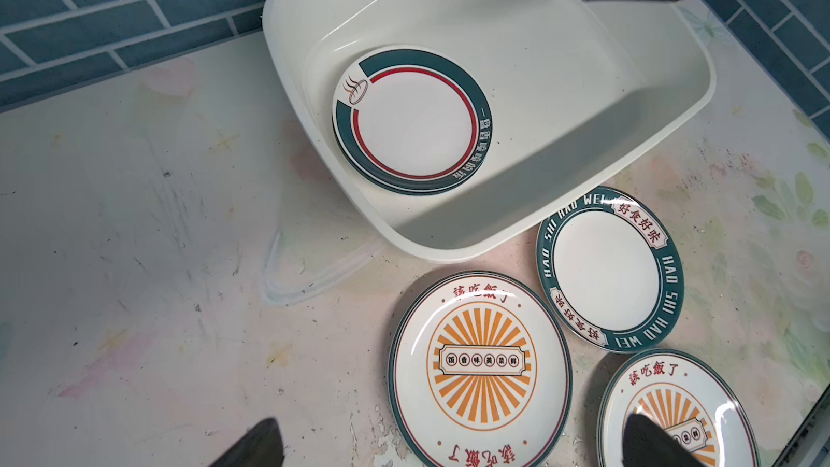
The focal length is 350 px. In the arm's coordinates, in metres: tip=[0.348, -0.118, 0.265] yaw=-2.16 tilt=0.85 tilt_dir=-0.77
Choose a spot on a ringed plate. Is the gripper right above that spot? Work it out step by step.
Ringed plate: pixel (666, 385)
Where the gripper would land: (402, 380)
Gap right in the image ≈ 0.281 m
Gap up in the image ≈ -0.010 m
Image right, in the arm's axes = (cos(yaw), sin(yaw)) = (cos(-2.16), sin(-2.16)) = (-0.556, -0.831)
Image up, in the arm's axes = (-sin(yaw), cos(yaw)) = (0.831, -0.556)
Move = gap right · image right + gap up · image up = 0.281 · (-0.556, -0.831) + (-0.010) · (0.831, -0.556) = (-0.165, -0.228) m
New position = tip + move = (0.348, -0.118) + (-0.165, -0.228) = (0.183, -0.346) m
Distance to move = √((-0.165)² + (-0.228)²) = 0.281 m
Lined up (within 0.02 m)? 0.281 ≥ 0.02, so no
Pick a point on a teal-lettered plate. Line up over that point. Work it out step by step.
Teal-lettered plate: pixel (410, 107)
Where the gripper would land: (402, 380)
Gap right in the image ≈ -0.004 m
Gap up in the image ≈ 0.269 m
Image right, in the arm's axes = (cos(yaw), sin(yaw)) = (cos(-2.16), sin(-2.16)) = (-0.556, -0.831)
Image up, in the arm's axes = (-sin(yaw), cos(yaw)) = (0.831, -0.556)
Move = gap right · image right + gap up · image up = -0.004 · (-0.556, -0.831) + 0.269 · (0.831, -0.556) = (0.226, -0.146) m
New position = tip + move = (0.348, -0.118) + (0.226, -0.146) = (0.574, -0.264) m
Distance to move = √(0.226² + (-0.146)²) = 0.269 m
Lined up already (within 0.02 m)? 0.269 ≥ 0.02, so no
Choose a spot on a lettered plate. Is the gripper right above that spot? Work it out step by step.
Lettered plate: pixel (480, 364)
Where the gripper would land: (402, 380)
Gap right in the image ≈ 0.076 m
Gap up in the image ≈ 0.012 m
Image right, in the arm's axes = (cos(yaw), sin(yaw)) = (cos(-2.16), sin(-2.16)) = (-0.556, -0.831)
Image up, in the arm's axes = (-sin(yaw), cos(yaw)) = (0.831, -0.556)
Move = gap right · image right + gap up · image up = 0.076 · (-0.556, -0.831) + 0.012 · (0.831, -0.556) = (-0.032, -0.070) m
New position = tip + move = (0.348, -0.118) + (-0.032, -0.070) = (0.316, -0.188) m
Distance to move = √((-0.032)² + (-0.070)²) = 0.077 m
Lined up (within 0.02 m)? 0.077 ≥ 0.02, so no
